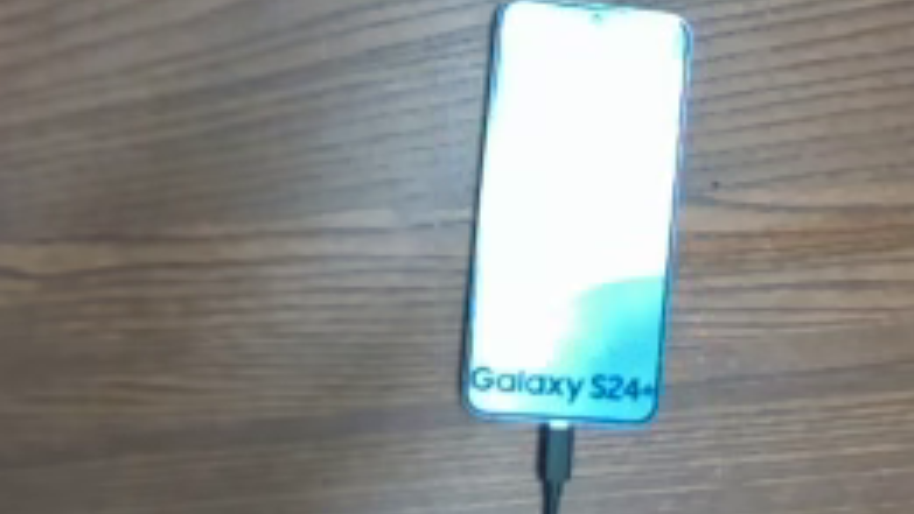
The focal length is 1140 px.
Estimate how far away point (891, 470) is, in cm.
46.1
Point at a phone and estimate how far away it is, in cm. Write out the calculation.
Position in the image: (590, 61)
Endpoints: (558, 419), (594, 5)
Apparent span = √((594 − 558)² + (419 − 5)²) = 416 px
Real span ≈ 15.8 cm
Distance from the camera = focal length × real span / apparent span = 1140 × 15.8 / 416 = 43.3 cm
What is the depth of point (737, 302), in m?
0.45
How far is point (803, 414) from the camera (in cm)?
45.5
